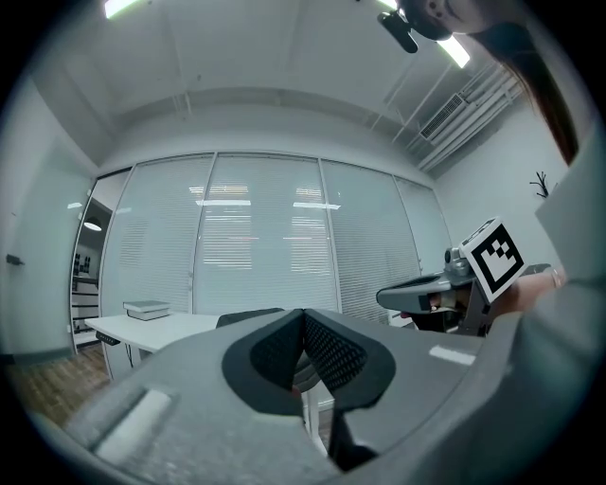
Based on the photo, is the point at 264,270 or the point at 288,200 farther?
the point at 288,200

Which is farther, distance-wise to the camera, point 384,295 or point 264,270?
point 264,270

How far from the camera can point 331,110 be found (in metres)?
1.795

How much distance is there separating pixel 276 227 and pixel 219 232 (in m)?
0.455

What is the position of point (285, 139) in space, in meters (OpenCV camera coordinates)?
(-0.188, -1.183, 1.471)

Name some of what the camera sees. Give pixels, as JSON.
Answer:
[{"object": "glass wall", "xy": [265, 237]}]

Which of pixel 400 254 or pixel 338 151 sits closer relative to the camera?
pixel 400 254

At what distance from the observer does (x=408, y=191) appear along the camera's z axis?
1.726 meters

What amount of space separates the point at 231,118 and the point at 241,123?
0.210 meters

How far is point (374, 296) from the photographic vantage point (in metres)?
1.154

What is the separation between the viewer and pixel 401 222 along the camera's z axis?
4.912ft

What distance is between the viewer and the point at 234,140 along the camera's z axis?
1.325 meters

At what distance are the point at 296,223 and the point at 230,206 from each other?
578 mm

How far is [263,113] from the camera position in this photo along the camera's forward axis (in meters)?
1.578

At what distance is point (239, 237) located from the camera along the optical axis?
3.470 ft

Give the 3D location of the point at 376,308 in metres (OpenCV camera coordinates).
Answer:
(0.672, 0.612, 1.126)

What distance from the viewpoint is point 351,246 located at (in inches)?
49.04

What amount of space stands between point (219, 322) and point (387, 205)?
1.865 m
